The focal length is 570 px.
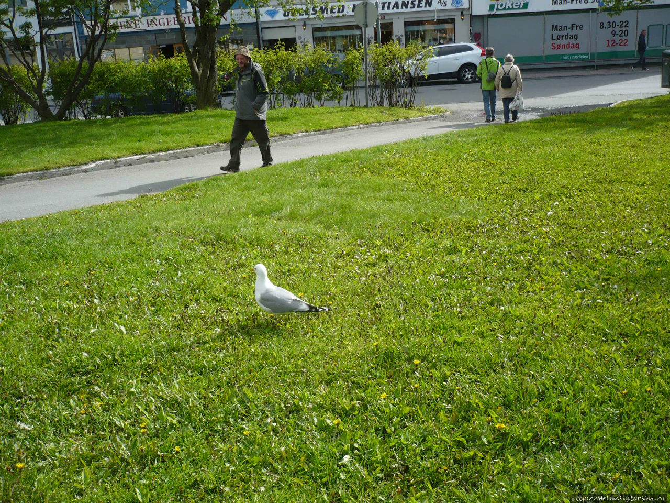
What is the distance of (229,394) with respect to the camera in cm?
357

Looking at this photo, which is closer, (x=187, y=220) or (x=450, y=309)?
(x=450, y=309)

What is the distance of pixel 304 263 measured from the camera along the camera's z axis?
5.65m

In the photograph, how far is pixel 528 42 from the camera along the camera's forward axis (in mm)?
34875

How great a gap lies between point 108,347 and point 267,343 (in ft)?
3.78

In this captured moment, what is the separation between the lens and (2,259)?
6.14 metres

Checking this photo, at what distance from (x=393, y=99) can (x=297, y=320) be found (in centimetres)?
1681

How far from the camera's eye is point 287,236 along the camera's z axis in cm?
643

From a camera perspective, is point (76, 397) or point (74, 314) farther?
point (74, 314)

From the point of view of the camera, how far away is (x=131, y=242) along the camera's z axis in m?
6.49

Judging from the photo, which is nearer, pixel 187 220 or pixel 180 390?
pixel 180 390

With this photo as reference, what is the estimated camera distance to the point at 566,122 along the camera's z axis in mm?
12812

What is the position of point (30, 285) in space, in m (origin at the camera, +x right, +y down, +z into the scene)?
(-2.88, 0.32, 5.42)

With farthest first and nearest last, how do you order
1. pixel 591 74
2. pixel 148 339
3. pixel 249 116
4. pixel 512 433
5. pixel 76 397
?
1. pixel 591 74
2. pixel 249 116
3. pixel 148 339
4. pixel 76 397
5. pixel 512 433

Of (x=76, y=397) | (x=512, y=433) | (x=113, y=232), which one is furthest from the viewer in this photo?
(x=113, y=232)

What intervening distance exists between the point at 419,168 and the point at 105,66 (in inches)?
558

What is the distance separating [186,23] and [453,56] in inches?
650

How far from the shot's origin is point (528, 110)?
59.6 ft

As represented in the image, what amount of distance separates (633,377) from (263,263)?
347cm

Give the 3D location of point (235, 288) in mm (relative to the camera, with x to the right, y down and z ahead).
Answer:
(-887, 330, 5133)

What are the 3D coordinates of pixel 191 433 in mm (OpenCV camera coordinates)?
(-816, 1034, 3271)

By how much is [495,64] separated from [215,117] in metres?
8.02

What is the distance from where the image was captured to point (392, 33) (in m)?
34.1
